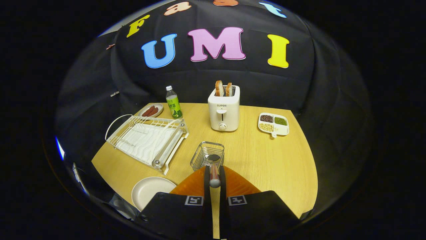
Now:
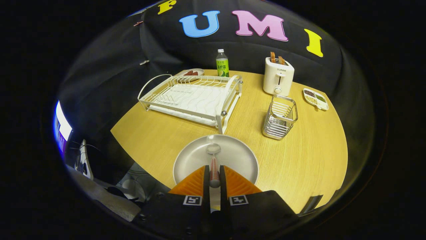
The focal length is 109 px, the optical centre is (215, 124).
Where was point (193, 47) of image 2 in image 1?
[154, 79]
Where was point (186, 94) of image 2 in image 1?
[142, 134]
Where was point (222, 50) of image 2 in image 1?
[170, 88]
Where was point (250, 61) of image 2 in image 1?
[206, 90]
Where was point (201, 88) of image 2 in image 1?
[155, 129]
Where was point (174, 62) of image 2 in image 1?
[141, 93]
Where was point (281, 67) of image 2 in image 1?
[223, 101]
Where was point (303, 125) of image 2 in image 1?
[249, 161]
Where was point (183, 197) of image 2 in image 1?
on the gripper
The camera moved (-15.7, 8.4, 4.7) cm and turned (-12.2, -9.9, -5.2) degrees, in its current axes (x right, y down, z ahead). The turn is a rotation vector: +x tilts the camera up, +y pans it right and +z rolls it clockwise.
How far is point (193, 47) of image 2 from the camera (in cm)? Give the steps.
Match in image 1: (154, 79)
Lens distortion: too large to triangulate
Depth by eye ≈ 63.9 cm
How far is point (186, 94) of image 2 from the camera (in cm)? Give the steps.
Match in image 1: (142, 134)
Lens distortion: too large to triangulate
Depth by eye ≈ 49.7 cm
